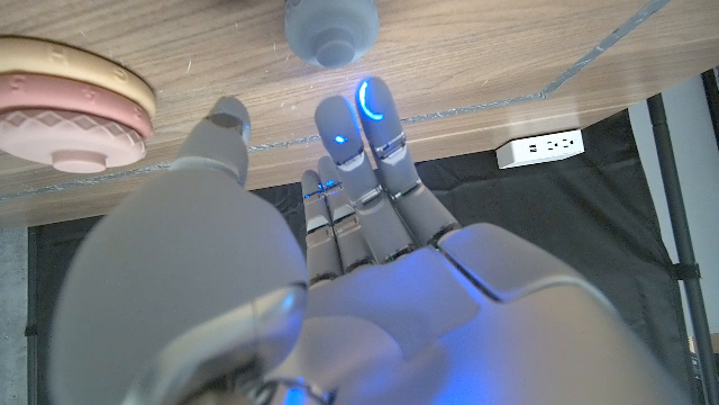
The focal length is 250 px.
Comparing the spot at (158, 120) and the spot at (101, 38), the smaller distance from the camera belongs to the spot at (101, 38).
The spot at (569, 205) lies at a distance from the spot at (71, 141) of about 76.4 cm.
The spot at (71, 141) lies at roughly 16.4 cm from the camera.
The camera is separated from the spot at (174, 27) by 15.6 cm.
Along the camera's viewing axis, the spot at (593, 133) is 53.0 cm out.
